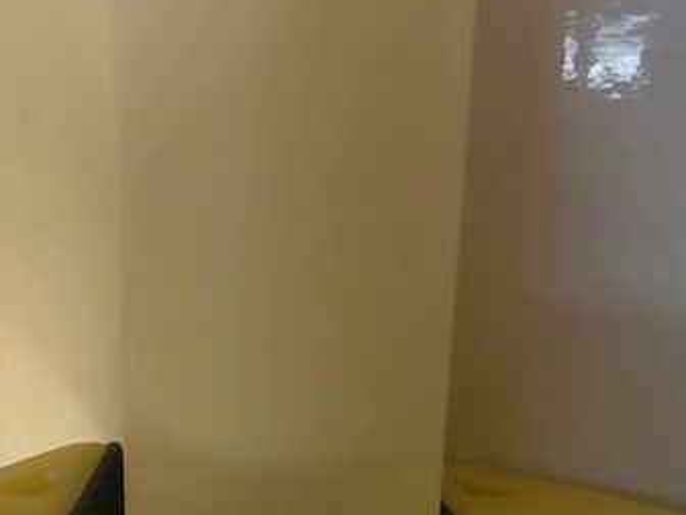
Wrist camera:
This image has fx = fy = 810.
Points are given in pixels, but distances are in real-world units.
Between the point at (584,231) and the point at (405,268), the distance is 1.7 centimetres.
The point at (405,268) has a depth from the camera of 6.5 centimetres.
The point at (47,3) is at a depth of 8.2 centimetres.
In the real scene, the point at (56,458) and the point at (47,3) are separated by 4.8 centimetres, point to point.
